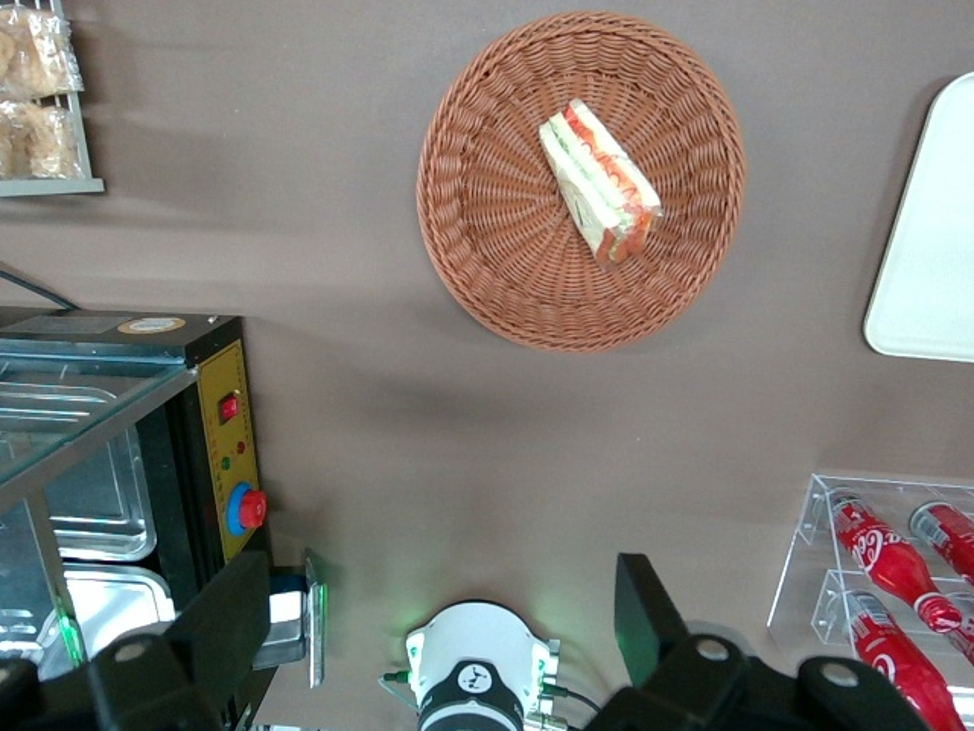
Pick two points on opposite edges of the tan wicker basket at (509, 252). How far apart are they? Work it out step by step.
Actual size: about 28.9 cm
Edge pixels: (419, 181), (743, 181)
Apparent size = 743 - 419 = 324 px
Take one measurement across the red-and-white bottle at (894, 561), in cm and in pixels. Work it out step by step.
Actual size: about 5.0 cm
Edge pixels: (874, 583), (909, 545)
Apparent size = sqrt((909 - 874)^2 + (583 - 545)^2) = 52 px
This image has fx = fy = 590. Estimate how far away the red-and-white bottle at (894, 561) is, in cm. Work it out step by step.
Distance = focal length * actual size / apparent size = 590 * 5.0 / 52 = 56.7 cm
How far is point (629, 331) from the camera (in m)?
0.572
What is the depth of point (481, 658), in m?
0.664
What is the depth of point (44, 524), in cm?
40.5
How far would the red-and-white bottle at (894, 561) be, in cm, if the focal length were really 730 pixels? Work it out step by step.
Distance = focal length * actual size / apparent size = 730 * 5.0 / 52 = 70.2 cm
